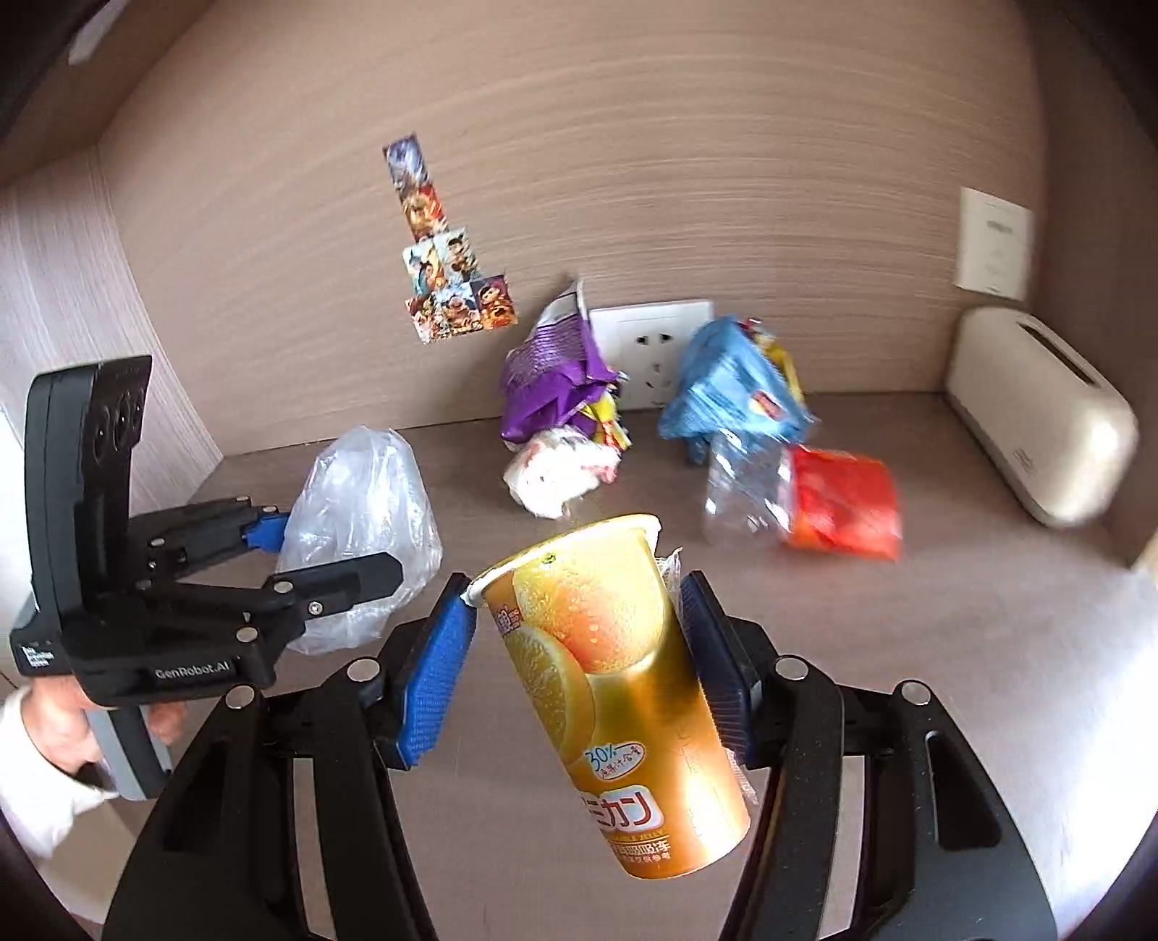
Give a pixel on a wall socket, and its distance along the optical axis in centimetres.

(652, 341), 30.6 centimetres

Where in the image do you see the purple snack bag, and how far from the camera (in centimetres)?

(554, 377), 26.4 centimetres

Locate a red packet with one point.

(811, 500)

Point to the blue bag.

(732, 384)

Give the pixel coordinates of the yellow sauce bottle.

No yellow sauce bottle in view, so I can't say.

